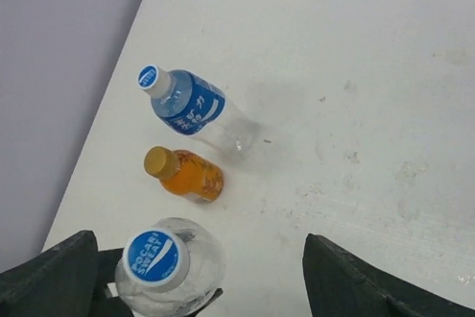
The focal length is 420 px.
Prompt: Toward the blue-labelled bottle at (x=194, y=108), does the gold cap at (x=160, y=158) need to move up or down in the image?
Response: up

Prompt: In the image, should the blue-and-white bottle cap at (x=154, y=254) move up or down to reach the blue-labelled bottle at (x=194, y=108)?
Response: up

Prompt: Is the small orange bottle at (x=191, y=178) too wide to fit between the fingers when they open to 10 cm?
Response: No.

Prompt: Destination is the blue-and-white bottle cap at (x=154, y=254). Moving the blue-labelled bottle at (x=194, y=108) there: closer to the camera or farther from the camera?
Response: closer

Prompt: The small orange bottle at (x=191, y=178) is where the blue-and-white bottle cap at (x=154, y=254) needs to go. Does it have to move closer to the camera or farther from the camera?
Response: farther

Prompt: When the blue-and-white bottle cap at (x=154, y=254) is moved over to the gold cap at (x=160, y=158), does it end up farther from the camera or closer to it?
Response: farther

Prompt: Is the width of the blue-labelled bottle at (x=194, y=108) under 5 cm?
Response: No.

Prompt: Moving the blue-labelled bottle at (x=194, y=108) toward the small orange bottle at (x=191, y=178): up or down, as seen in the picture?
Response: down

